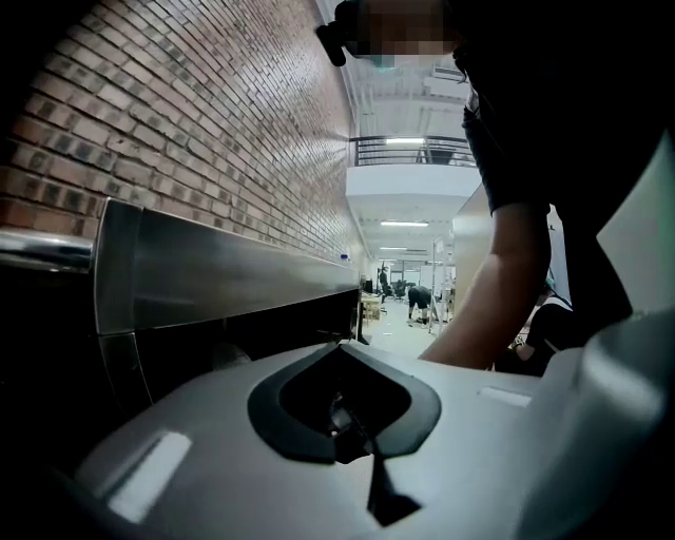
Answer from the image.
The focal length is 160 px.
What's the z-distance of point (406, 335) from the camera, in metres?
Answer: 2.910 metres
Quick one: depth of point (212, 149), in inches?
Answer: 17.4 inches
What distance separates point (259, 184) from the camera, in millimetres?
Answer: 740 millimetres
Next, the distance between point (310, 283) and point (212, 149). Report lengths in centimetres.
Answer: 68.2 centimetres
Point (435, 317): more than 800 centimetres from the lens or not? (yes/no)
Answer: No
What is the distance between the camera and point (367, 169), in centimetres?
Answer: 257.0 centimetres
